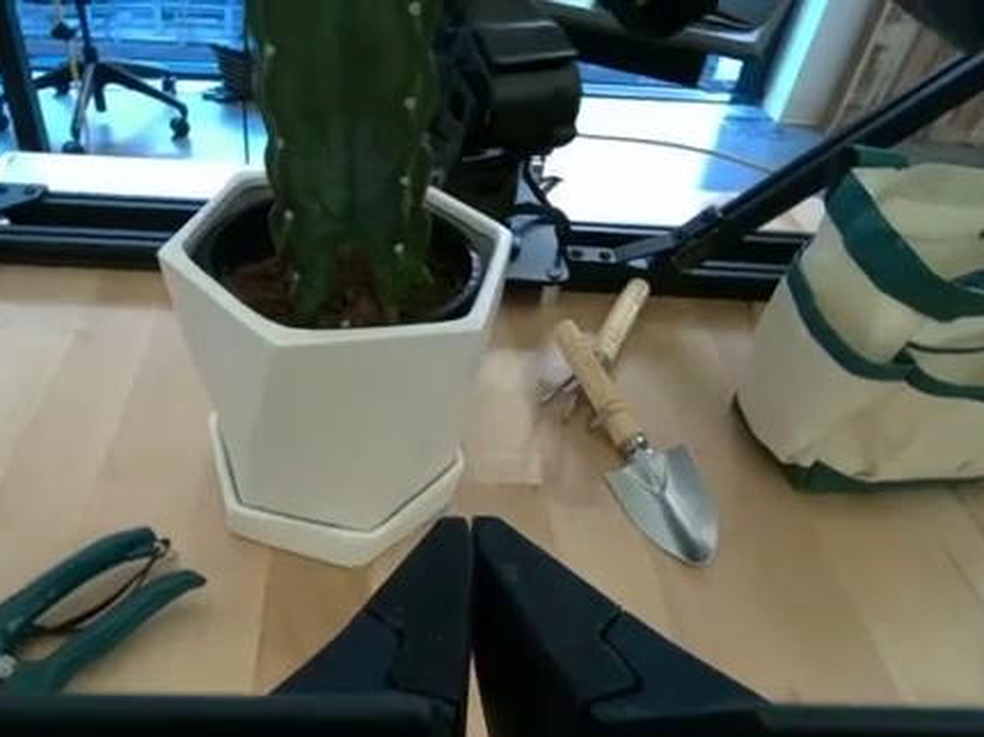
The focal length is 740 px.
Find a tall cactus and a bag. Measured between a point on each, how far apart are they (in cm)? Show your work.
Tall cactus: at (346, 49), depth: about 23.4 cm
Bag: at (934, 367), depth: about 33.5 cm
Gap in the image plane: about 27.8 cm
Depth gap = 33.5 - 23.4 = 10.1 cm
Distance = sqrt(gap in the image plane^2 + depth gap^2) = sqrt(27.8^2 + 10.1^2) = 29.6 cm
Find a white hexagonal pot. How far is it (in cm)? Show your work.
Position in the image: (339, 401)
Edge pixels: (183, 333), (469, 395)
Span in the image = sqrt((469 - 183)^2 + (395 - 333)^2) = 293 px
Real span: about 11.8 cm
Distance from the camera = focal length * real span / span in the image = 740 * 11.8 / 293 = 29.8 cm
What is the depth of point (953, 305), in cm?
31.7
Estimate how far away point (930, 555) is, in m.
0.382
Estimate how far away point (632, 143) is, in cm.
284.7
